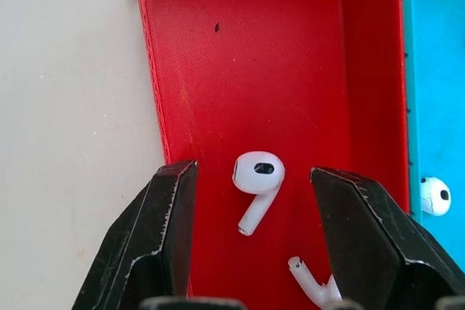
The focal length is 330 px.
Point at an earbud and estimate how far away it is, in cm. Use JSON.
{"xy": [258, 175], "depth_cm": 11.1}
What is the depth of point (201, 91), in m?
0.116
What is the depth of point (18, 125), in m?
0.111
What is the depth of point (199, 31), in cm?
11.3
